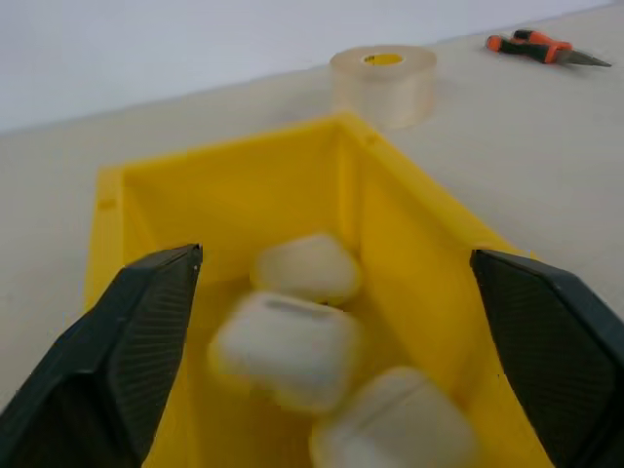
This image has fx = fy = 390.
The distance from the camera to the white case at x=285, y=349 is 5.7 in.
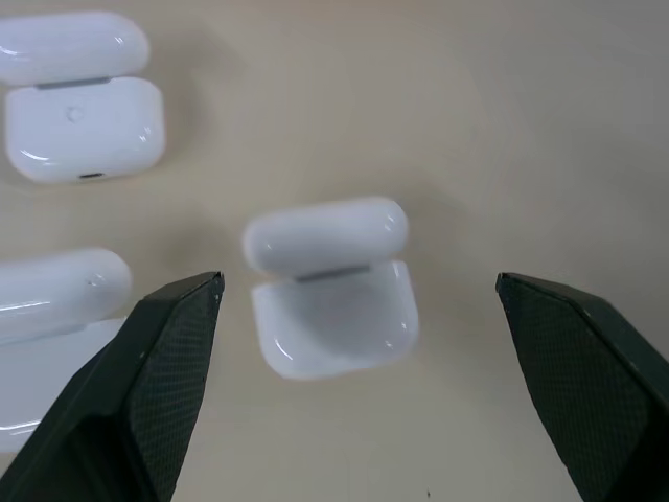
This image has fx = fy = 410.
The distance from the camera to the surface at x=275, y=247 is 5.3 in.
